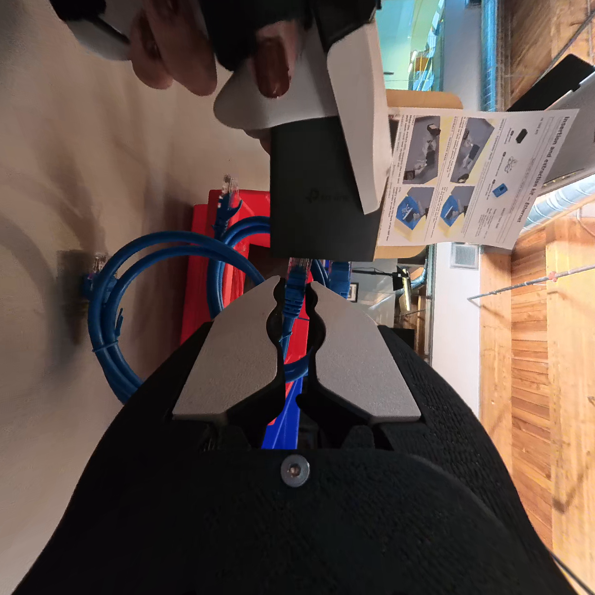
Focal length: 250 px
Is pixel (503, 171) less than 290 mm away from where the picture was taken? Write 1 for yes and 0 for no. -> 0
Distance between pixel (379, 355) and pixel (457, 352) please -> 4420 mm
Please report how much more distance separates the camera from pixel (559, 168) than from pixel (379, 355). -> 455 mm
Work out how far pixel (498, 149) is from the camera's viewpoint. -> 556 mm
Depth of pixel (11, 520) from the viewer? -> 124 mm
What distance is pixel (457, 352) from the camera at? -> 3727 mm
